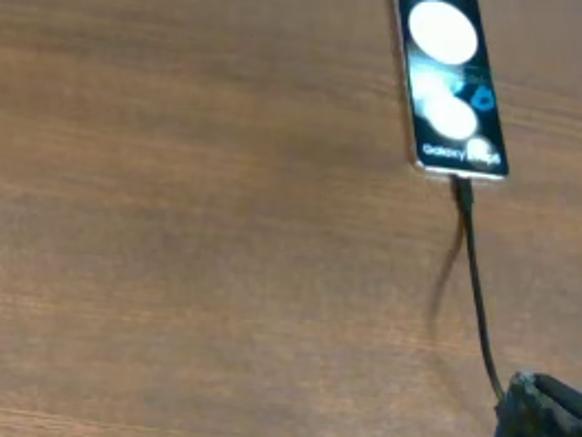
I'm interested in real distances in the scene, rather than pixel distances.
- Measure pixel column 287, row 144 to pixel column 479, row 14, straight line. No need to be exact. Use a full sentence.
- The distance from pixel column 287, row 144 to pixel column 479, row 14 is 21 centimeters.
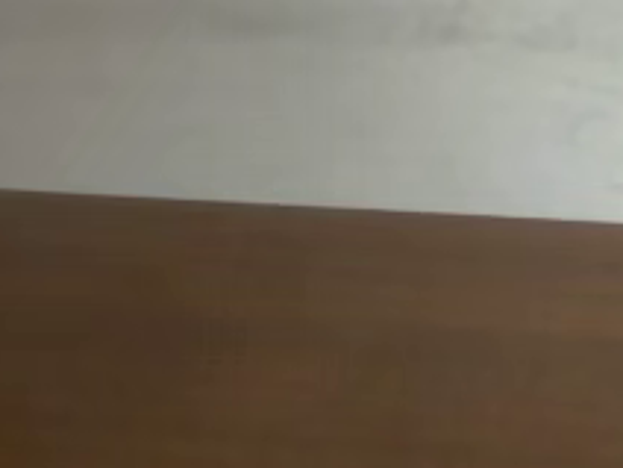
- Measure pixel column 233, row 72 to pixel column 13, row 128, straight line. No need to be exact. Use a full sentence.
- The distance from pixel column 233, row 72 to pixel column 13, row 128 is 18 centimeters.
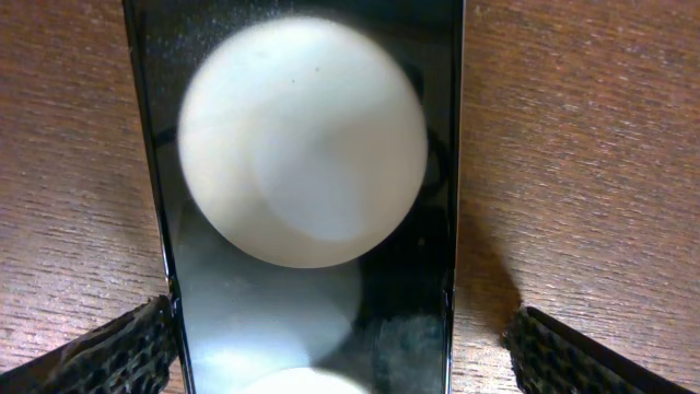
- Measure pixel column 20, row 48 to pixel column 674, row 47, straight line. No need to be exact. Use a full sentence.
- The distance from pixel column 20, row 48 to pixel column 674, row 47 is 16 centimeters.
